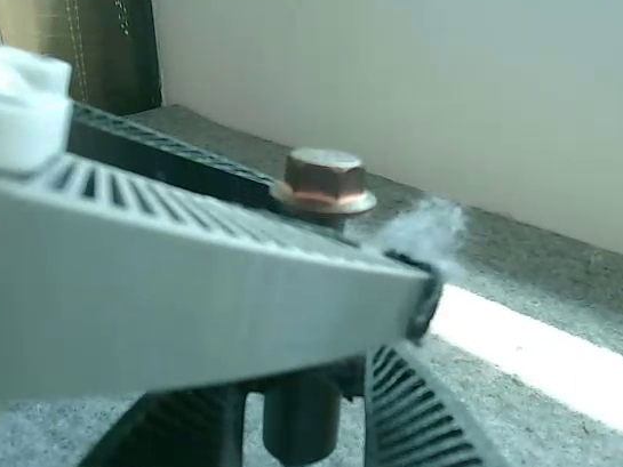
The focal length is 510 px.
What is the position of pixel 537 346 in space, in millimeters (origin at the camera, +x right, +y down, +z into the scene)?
(144, 72, 323)

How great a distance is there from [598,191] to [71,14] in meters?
0.638

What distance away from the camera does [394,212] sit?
482 mm

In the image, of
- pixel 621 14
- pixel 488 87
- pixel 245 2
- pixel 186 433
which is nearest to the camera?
pixel 186 433

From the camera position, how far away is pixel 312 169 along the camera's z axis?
0.326ft

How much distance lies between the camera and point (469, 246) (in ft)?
1.411

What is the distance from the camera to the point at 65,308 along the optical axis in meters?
0.055

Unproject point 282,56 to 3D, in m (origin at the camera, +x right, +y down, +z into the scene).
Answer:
(-0.033, -0.203, 0.591)

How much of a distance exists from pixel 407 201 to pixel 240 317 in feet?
1.471

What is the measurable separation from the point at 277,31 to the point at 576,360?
455 mm

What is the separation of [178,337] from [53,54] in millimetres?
718

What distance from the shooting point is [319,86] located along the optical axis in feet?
1.873

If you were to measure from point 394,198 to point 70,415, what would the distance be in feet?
1.115

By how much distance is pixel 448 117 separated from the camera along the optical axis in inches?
19.05

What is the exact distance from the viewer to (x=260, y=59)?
2.017 feet

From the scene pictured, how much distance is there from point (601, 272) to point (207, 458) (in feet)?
1.313

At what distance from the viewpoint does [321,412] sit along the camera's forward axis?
11.9cm

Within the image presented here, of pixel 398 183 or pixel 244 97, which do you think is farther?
pixel 244 97

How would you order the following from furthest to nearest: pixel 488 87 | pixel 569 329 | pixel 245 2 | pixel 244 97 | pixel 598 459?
pixel 244 97, pixel 245 2, pixel 488 87, pixel 569 329, pixel 598 459

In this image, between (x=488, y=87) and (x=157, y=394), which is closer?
(x=157, y=394)

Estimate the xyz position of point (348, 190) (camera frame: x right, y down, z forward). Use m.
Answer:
(0.007, -0.009, 0.101)

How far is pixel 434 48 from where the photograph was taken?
470mm
